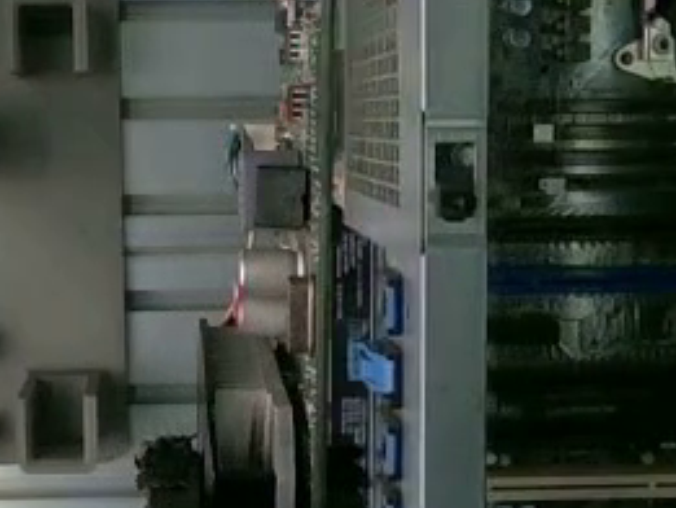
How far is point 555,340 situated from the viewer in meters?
0.429

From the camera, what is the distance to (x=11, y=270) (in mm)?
405

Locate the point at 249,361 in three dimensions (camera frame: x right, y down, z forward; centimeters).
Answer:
(-1.3, 1.5, 14.5)

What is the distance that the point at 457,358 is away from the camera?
0.266 metres

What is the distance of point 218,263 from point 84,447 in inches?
3.62

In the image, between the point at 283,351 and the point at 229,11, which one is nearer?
the point at 283,351

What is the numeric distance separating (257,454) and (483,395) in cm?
14.0

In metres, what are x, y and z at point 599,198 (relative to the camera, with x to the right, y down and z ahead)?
(0.102, -0.023, 0.422)

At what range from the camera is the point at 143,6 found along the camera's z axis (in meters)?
0.403

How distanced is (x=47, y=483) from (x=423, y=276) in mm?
234

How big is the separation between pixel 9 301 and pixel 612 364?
24.7 cm

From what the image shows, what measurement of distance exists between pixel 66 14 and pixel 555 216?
0.207 meters

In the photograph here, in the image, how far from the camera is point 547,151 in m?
0.415

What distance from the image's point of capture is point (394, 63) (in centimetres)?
28.6

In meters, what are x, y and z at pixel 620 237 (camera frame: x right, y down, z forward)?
(0.111, -0.007, 0.426)

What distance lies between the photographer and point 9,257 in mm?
404

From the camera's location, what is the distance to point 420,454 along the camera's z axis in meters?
0.270

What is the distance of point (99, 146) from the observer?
15.90 inches
